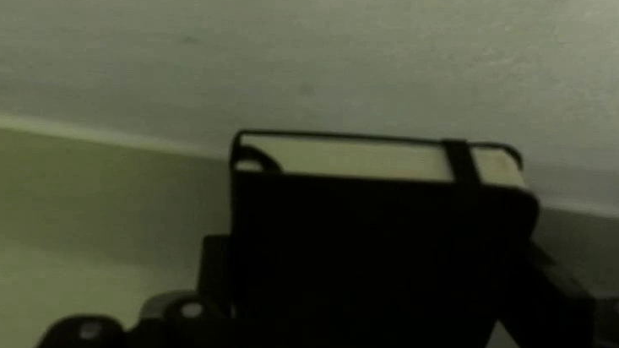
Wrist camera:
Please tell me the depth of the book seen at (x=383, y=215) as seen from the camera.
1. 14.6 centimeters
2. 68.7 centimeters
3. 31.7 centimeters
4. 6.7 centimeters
1
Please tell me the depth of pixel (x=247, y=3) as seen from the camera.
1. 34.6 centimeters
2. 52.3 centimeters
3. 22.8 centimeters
3
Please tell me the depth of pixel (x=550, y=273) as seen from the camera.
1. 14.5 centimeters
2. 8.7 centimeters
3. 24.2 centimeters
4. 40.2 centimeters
1
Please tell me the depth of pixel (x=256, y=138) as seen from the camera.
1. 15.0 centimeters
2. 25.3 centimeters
1
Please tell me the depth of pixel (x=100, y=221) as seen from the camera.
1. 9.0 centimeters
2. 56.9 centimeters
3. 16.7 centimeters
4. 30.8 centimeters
3
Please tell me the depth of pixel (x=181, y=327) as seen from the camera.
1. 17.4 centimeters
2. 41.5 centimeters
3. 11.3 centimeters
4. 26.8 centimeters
3
